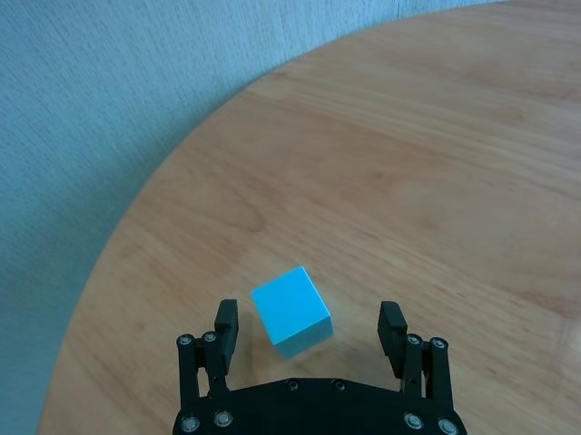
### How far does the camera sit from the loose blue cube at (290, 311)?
~16.7 centimeters

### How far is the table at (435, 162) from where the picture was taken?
~23.9 centimeters

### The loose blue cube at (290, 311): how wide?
~3.0 centimeters

